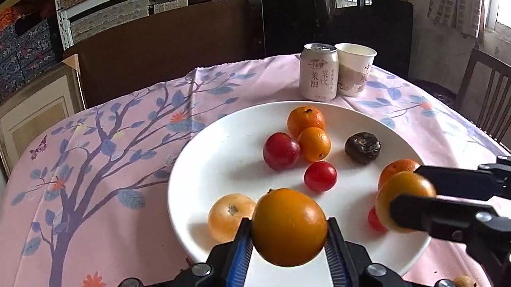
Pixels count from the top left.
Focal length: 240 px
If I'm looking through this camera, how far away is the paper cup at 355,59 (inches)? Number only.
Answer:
13.9
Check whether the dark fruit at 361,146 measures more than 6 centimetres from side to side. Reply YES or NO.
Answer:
NO
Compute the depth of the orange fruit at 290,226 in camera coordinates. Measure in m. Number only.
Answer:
0.101
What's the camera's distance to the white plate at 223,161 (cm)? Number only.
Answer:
25.7
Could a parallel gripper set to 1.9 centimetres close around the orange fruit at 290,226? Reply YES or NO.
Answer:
NO
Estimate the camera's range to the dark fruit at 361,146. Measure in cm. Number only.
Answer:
25.8
